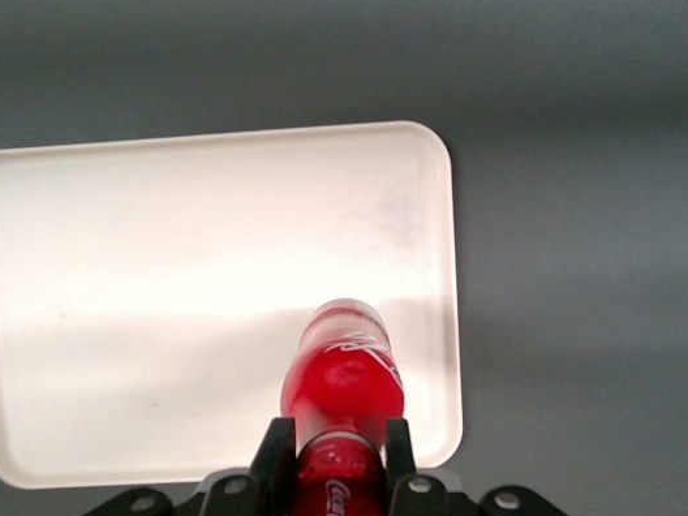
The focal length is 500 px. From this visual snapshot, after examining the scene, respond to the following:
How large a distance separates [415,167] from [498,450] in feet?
0.760

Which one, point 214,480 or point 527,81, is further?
point 527,81

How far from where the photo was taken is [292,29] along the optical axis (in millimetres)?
372

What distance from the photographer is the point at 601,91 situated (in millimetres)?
366

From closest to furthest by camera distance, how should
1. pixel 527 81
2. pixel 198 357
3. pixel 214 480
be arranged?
pixel 214 480, pixel 527 81, pixel 198 357

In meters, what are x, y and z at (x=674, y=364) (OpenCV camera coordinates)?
(0.259, 0.083, 0.378)

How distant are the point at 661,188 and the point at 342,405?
0.327 m

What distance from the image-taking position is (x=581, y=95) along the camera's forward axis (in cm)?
36.6

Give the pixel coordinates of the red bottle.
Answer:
(339, 391)

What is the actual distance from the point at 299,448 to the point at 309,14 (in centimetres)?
32.0

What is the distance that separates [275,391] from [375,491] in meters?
0.273

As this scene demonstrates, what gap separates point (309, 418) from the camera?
0.169 meters

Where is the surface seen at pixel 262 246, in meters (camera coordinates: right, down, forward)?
(-0.061, -0.008, 0.384)

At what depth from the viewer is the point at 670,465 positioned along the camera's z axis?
1.260ft

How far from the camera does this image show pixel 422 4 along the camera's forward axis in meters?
0.367

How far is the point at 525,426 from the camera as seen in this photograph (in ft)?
1.268

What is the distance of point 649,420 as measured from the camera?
15.03 inches

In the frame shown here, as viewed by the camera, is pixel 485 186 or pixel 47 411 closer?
pixel 485 186
